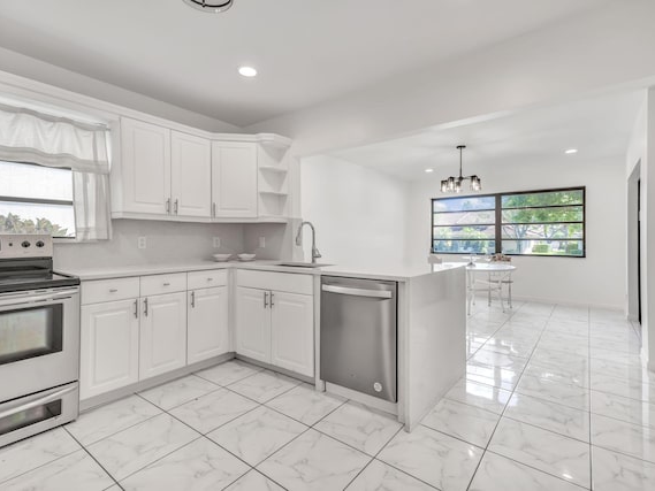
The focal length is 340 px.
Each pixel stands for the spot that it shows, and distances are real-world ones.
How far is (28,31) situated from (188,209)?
1.57 metres

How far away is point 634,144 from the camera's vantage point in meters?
4.01

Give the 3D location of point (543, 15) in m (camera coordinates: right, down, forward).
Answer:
(1.35, -1.44, 2.09)

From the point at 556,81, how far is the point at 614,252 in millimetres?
4771

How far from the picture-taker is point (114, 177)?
2.74 metres

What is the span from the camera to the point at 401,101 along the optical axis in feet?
9.38

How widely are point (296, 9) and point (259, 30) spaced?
33cm

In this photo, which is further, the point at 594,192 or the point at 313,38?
the point at 594,192

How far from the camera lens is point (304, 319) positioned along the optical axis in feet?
8.60

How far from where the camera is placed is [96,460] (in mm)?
1760

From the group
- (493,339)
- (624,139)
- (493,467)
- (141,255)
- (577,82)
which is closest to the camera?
(493,467)

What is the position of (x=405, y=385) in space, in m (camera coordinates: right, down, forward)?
(0.49, 0.87, 2.07)

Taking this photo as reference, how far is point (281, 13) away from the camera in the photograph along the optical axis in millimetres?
2078

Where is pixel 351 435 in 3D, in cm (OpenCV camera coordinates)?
(14, 113, 199)

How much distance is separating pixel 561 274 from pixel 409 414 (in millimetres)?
5293

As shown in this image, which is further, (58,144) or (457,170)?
(457,170)

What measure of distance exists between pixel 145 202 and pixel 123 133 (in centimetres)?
57

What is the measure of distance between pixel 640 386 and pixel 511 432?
1.46 m

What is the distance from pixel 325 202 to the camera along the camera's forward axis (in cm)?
507

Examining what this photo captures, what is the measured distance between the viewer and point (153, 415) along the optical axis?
86.5 inches

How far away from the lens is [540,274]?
19.9ft

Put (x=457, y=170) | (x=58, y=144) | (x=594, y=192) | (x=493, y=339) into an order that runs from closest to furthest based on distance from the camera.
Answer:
(x=58, y=144), (x=493, y=339), (x=594, y=192), (x=457, y=170)

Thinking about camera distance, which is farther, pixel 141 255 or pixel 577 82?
pixel 141 255
